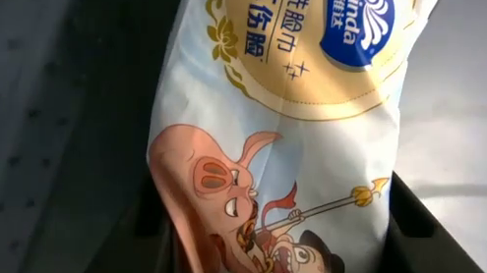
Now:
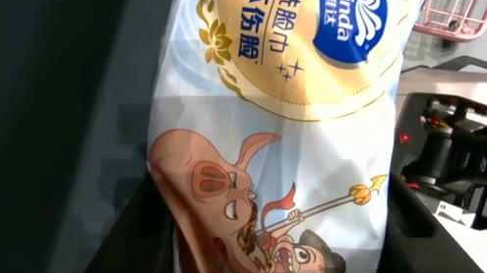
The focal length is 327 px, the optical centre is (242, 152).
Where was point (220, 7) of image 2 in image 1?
moved
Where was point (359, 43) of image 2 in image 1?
moved
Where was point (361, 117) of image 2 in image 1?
moved
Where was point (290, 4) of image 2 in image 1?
moved
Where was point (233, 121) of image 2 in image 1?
moved
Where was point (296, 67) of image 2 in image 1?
moved
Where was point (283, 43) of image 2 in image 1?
moved
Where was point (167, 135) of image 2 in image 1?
moved
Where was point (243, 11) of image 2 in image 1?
moved
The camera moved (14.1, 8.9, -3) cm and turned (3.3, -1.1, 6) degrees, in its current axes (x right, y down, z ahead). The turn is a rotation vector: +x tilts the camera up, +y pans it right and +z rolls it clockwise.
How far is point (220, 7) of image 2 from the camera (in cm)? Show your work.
In image 1: it moved, so can't triangulate
Estimated depth ≈ 9.3 cm
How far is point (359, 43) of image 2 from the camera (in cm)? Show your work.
In image 1: it moved, so can't triangulate
Estimated depth ≈ 8.3 cm
